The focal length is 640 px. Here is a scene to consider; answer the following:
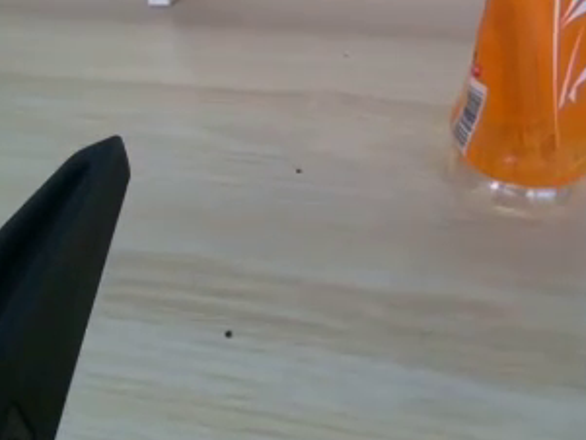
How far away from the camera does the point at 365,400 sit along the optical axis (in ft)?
0.675

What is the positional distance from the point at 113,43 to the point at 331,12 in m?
0.147

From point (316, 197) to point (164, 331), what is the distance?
3.50 inches

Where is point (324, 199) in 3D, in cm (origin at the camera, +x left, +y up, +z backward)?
(-1.4, 0.9, -27.9)

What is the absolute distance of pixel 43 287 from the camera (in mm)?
88

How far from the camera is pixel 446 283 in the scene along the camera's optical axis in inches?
9.36

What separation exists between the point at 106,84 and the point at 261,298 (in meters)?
0.199

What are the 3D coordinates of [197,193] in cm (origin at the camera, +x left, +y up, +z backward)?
(4.2, 1.2, -28.9)

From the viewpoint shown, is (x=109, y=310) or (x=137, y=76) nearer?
(x=109, y=310)

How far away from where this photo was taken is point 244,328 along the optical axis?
23.0 cm

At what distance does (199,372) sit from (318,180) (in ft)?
0.355

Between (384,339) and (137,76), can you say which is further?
(137,76)

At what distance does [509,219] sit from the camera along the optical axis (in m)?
0.261

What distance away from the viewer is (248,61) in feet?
1.270

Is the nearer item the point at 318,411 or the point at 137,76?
the point at 318,411

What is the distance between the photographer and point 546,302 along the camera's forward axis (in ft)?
0.745

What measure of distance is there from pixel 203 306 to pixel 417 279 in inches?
3.17

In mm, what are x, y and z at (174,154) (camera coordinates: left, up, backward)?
(57, 32, -314)

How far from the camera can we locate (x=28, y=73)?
0.392 metres

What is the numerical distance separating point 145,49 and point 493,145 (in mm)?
244

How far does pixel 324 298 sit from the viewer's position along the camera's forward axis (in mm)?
237
